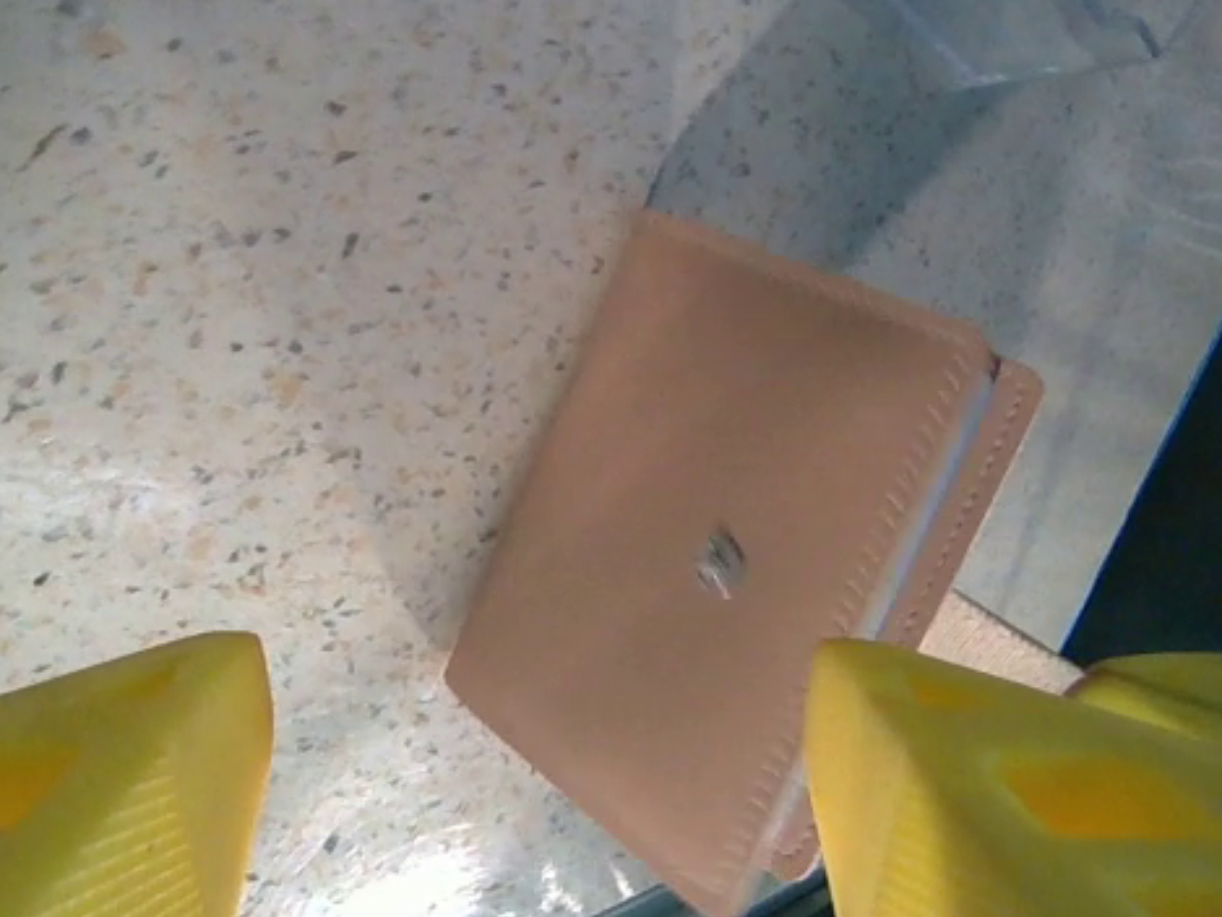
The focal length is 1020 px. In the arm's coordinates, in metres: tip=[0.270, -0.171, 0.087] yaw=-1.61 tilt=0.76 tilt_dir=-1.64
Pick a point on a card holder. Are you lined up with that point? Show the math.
Card holder: at (772, 459)
Spot straight below the gripper: (160, 372)
Error right in the image ≈ 0.083 m
Error up in the image ≈ -0.031 m
Image right, in the arm's axes = (cos(yaw), sin(yaw)) = (cos(-1.61), sin(-1.61)) = (-0.039, -0.999)
Image up, in the arm's axes = (-sin(yaw), cos(yaw)) = (0.999, -0.039)
Move = error right × image right + error up × image up = 0.083 × (-0.039, -0.999) + (-0.031) × (0.999, -0.039) = (-0.034, -0.082) m
Target = tip + move = (0.270, -0.171) + (-0.034, -0.082) = (0.236, -0.253) m
Distance to move = √((-0.034)² + (-0.082)²) = 0.089 m
Lined up (within 0.02 m)? 0.089 ≥ 0.02, so no
